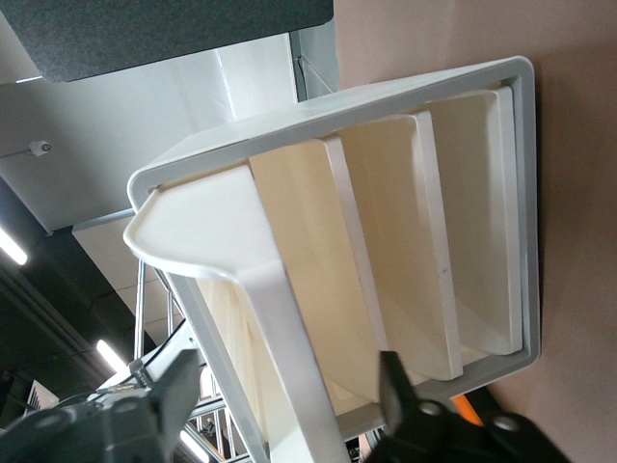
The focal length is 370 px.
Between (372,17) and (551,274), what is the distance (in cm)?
39.6

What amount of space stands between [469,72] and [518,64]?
0.124 feet

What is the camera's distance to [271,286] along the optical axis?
0.377ft

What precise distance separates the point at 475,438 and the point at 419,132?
0.21m

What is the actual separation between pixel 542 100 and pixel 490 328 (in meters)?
0.23

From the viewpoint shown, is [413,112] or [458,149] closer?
[413,112]

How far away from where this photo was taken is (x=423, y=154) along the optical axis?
277 millimetres

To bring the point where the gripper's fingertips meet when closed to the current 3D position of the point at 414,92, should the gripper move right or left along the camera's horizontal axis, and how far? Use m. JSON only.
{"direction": "right", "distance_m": 0.079}

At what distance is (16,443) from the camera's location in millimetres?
92

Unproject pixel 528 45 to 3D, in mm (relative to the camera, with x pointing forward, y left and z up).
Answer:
(273, -160, 140)

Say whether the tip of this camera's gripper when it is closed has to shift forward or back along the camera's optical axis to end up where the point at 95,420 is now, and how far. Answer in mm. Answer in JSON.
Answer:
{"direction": "back", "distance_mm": 55}

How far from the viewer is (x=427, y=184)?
0.941ft

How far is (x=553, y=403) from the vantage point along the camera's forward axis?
14.30 inches

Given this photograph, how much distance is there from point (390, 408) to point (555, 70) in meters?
0.26

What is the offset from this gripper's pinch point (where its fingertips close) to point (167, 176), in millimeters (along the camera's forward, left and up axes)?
(68, 80, 99)

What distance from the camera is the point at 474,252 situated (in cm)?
37.5

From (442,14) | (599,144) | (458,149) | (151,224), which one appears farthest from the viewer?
(442,14)

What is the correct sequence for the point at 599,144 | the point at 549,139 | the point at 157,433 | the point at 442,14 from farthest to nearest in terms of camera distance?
the point at 442,14 > the point at 549,139 > the point at 599,144 > the point at 157,433

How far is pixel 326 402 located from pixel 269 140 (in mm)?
161

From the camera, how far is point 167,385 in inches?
4.87

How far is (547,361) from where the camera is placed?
1.165 feet

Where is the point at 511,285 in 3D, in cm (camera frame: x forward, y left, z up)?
(33.7, -18.1, -4.5)

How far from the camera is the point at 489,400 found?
1.578 ft

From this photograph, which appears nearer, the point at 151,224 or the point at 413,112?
the point at 151,224

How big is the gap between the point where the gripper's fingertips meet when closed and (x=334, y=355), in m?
0.25

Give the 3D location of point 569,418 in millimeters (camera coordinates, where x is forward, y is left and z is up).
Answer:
(348, -242, -172)

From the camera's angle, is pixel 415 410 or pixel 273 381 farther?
pixel 273 381
